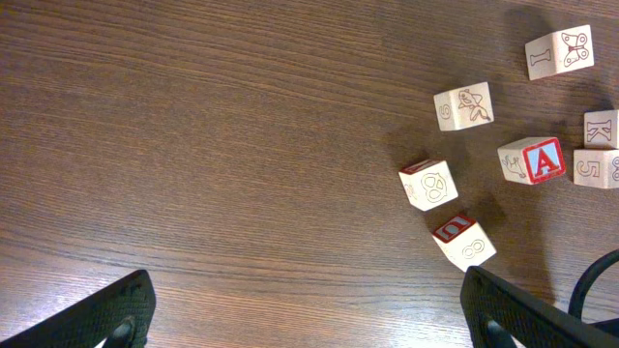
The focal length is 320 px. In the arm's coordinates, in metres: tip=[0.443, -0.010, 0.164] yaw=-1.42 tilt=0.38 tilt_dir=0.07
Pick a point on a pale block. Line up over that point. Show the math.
Pale block: at (427, 179)
Where the gripper would land: (302, 199)
Offset right in the picture ≈ 0.093 m
Offset up in the picture ≈ 0.020 m
Picture right, in the arm's axes = (cos(yaw), sin(yaw)) = (cos(-1.42), sin(-1.42)) = (0.150, -0.989)
Picture up, in the arm's axes = (-sin(yaw), cos(yaw)) = (0.989, 0.150)
Move = offset right × picture right + offset up × picture up = 0.093 × (0.150, -0.989) + 0.020 × (0.989, 0.150) = (0.034, -0.089) m
Target = tip + move = (0.443, -0.010) + (0.034, -0.089) = (0.477, -0.099) m
Length of the move = √(0.034² + (-0.089)²) = 0.095 m
Lined up before moving (within 0.02 m)? 0.095 ≥ 0.02, so no
